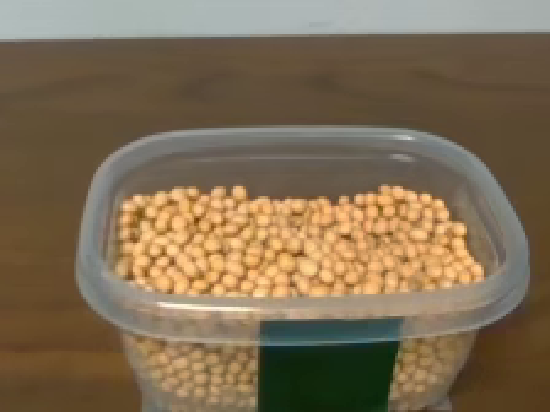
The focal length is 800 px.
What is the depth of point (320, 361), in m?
0.26
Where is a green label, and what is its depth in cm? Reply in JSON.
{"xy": [325, 383], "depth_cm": 27.1}
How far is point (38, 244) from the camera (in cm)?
39.7
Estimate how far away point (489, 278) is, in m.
0.26
